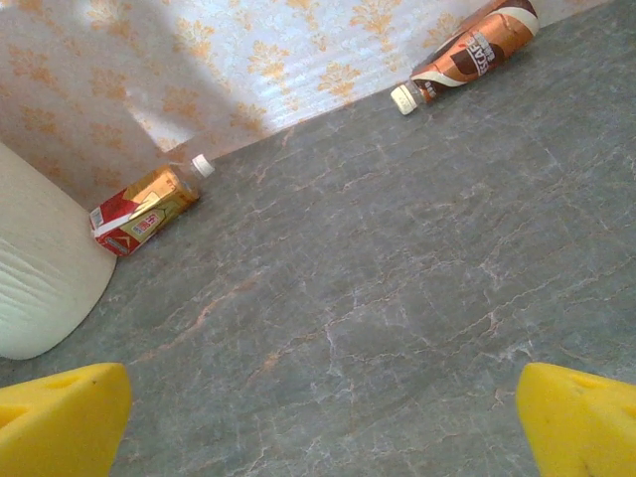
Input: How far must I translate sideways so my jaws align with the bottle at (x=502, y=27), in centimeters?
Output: 19 cm to the right
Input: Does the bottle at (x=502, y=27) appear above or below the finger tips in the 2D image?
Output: above
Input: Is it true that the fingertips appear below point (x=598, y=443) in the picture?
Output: no
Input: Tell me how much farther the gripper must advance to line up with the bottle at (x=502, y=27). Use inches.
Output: ~15 in
